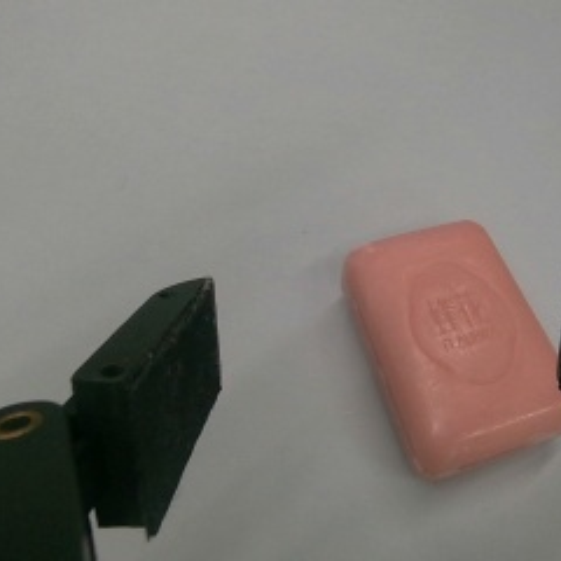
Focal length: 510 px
the soap bar at (452, 333) width, estimated: 5.1cm
the soap bar at (452, 333) longest dimension: 7.4cm
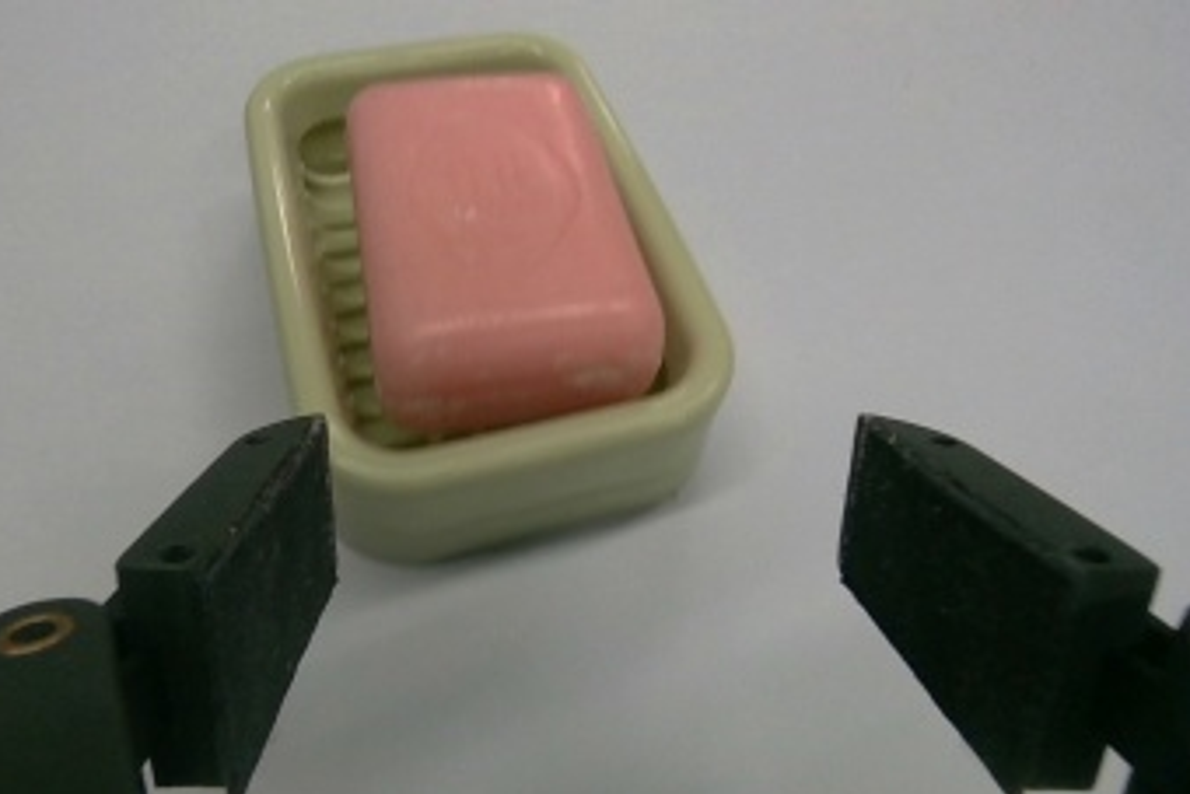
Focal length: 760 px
the pink soap bar at (516, 309) width, estimated: 5.1cm
